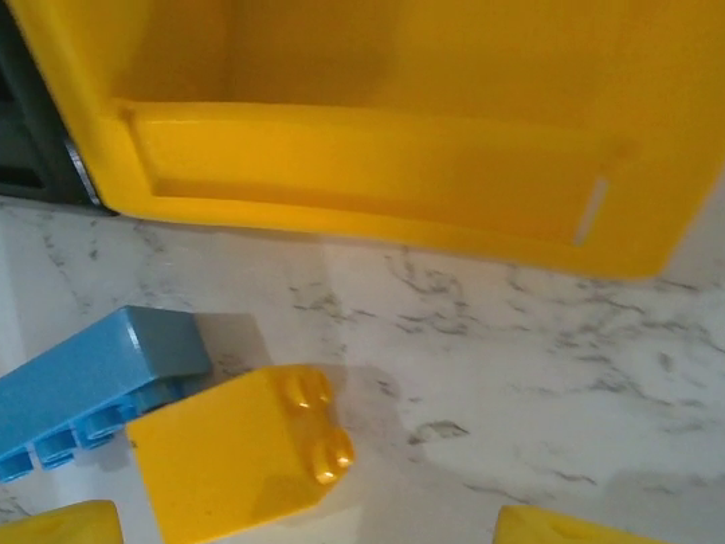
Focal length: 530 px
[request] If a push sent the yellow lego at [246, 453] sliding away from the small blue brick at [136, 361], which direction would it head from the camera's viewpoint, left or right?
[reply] right
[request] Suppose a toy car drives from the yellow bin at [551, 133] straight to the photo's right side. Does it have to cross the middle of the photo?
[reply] no
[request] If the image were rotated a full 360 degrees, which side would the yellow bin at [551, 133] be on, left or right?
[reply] right
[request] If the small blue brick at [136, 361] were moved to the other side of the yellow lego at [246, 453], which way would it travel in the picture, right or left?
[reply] right
